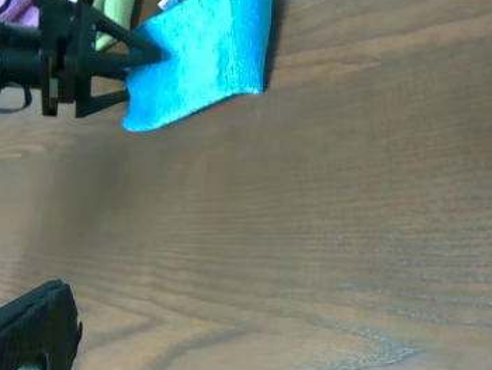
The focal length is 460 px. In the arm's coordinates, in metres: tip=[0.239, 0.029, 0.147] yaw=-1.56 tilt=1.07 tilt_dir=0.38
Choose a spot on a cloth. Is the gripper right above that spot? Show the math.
Cloth: at (211, 31)
Going straight down, the gripper lands at: (479, 364)
Gap right in the picture ≈ -0.158 m
Gap up in the picture ≈ 0.260 m
Picture right, in the arm's axes = (cos(yaw), sin(yaw)) = (cos(-1.56), sin(-1.56)) = (0.011, -1.000)
Picture up, in the arm's axes = (-sin(yaw), cos(yaw)) = (1.000, 0.011)
Move = gap right × picture right + gap up × picture up = -0.158 × (0.011, -1.000) + 0.260 × (1.000, 0.011) = (0.258, 0.161) m
New position = tip + move = (0.239, 0.029) + (0.258, 0.161) = (0.497, 0.190) m
Distance to move = √(0.258² + 0.161²) = 0.304 m
Lined up (within 0.02 m)? 0.304 ≥ 0.02, so no
